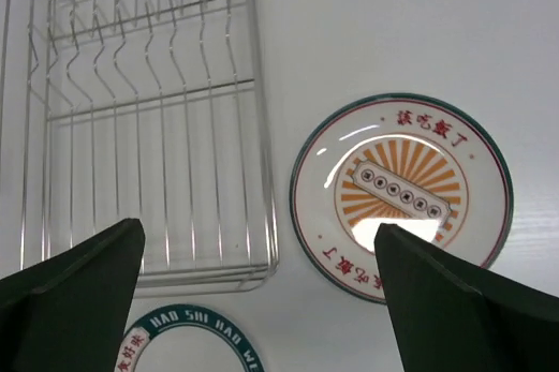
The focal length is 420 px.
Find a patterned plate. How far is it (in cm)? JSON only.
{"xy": [403, 160], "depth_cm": 41.1}
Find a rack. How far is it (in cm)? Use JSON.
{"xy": [137, 107], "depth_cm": 50.1}
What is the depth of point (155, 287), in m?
0.460
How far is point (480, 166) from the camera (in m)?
0.392
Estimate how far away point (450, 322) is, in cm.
9.2
